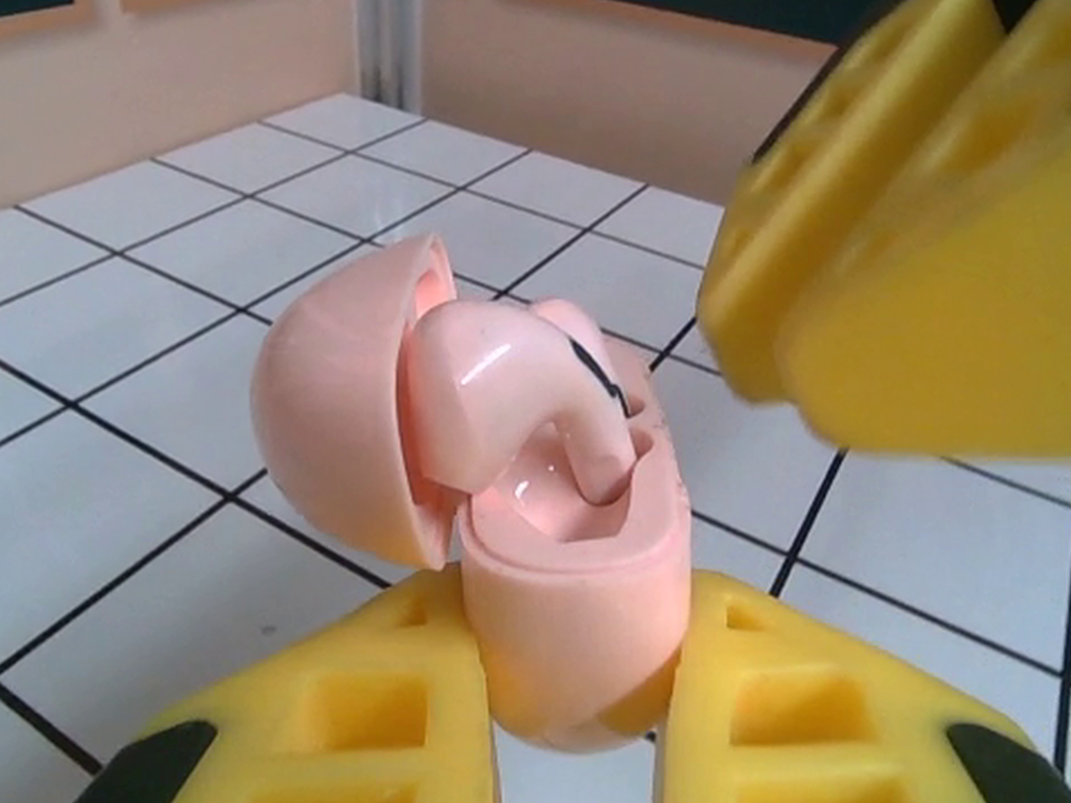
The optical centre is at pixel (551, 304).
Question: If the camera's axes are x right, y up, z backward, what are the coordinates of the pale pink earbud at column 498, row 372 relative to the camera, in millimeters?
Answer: (-4, -5, -71)

